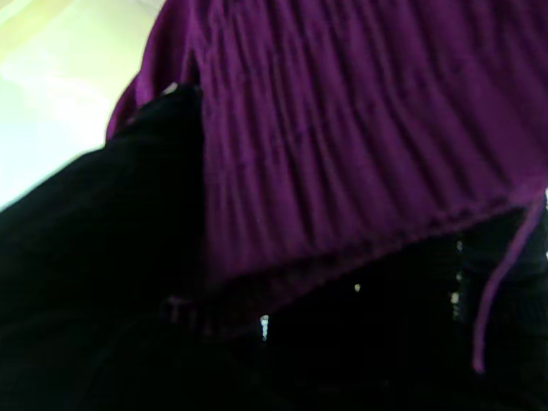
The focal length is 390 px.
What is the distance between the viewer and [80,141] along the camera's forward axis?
561 mm

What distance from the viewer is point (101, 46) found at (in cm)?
59.1

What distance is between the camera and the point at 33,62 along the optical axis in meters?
0.574

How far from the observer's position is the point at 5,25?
575 mm

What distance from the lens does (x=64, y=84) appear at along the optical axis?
22.66 inches

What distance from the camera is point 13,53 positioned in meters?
0.570

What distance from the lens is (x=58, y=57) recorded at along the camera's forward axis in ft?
1.910

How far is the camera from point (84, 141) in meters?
0.563

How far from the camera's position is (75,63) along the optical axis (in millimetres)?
584
